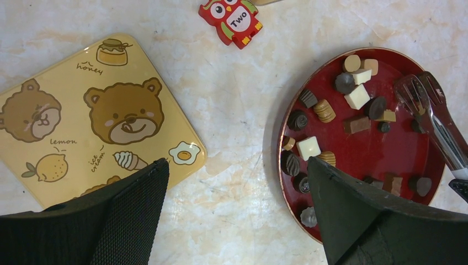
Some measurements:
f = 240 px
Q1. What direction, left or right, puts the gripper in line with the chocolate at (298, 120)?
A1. right

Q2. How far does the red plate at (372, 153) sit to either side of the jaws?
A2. right 214 mm

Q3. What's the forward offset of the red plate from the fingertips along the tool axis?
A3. approx. 137 mm

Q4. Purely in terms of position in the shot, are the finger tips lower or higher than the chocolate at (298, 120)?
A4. lower

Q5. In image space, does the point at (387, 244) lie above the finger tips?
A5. no

